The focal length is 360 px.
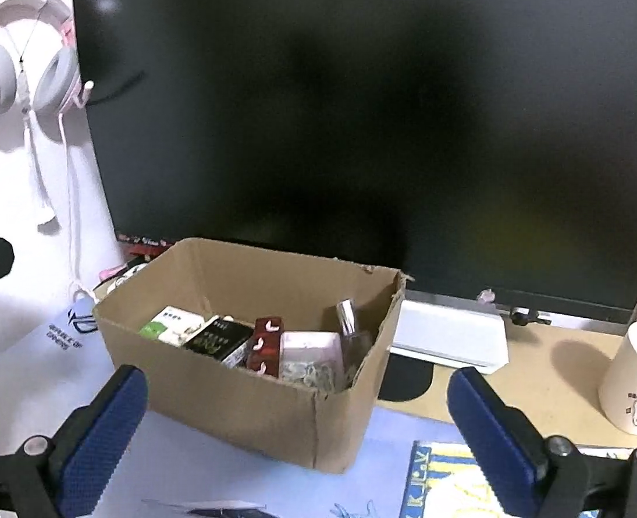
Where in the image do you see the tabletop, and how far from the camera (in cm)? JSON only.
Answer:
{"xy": [559, 379], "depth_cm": 32.1}

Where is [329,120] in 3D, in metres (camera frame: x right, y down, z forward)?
(0.010, -0.109, 0.270)

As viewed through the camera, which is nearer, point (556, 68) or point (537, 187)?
point (556, 68)

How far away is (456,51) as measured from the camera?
21.2 cm

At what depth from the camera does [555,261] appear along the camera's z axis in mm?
263

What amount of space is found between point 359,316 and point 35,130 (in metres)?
0.495

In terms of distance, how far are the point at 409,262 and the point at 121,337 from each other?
249mm

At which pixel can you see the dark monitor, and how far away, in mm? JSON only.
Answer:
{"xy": [385, 83], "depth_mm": 241}

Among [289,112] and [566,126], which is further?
[289,112]

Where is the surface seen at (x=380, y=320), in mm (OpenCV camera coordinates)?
(60, 59, 337)

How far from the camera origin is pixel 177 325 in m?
0.324

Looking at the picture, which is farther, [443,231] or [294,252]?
[294,252]

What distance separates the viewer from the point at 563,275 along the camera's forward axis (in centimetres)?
26.6

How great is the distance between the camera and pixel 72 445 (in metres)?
0.058

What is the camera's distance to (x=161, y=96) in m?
0.301

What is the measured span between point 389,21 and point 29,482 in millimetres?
296

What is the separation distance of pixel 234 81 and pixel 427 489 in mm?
364

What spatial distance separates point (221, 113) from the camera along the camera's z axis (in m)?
0.294

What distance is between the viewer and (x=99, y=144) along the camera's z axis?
1.162 feet

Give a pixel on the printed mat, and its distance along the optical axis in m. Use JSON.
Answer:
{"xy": [194, 495], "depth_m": 0.219}
